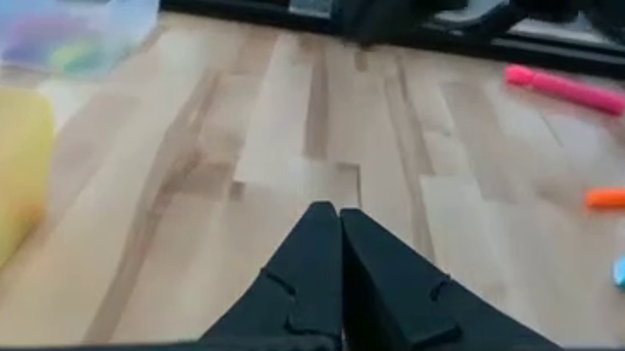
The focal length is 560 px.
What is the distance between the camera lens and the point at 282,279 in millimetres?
76

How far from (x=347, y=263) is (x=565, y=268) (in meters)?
0.307

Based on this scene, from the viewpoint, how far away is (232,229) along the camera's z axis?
334mm

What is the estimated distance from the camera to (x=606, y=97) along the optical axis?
0.562 meters

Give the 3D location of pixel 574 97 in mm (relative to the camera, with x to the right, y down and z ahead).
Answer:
(266, -80, 573)

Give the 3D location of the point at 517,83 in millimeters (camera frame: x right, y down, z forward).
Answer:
(216, -97, 592)

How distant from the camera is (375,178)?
40.3 centimetres

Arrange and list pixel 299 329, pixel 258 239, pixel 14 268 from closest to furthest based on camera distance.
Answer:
pixel 299 329 → pixel 14 268 → pixel 258 239

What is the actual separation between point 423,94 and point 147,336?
1.206ft

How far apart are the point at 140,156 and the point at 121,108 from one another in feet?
0.238

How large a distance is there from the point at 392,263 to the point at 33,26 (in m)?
0.454

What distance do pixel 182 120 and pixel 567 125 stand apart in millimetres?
352

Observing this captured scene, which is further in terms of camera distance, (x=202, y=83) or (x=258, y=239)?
(x=202, y=83)

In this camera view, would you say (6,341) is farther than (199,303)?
No

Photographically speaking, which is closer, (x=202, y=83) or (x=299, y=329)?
(x=299, y=329)

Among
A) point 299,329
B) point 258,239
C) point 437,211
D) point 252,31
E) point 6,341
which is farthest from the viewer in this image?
point 252,31

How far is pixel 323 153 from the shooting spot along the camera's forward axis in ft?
1.388

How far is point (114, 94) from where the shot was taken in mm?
451

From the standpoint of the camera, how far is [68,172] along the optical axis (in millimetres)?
355

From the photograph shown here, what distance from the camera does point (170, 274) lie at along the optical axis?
11.65 inches

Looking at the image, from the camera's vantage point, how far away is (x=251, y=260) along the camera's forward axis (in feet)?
1.031

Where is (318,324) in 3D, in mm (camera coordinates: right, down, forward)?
(1, 17, 64)
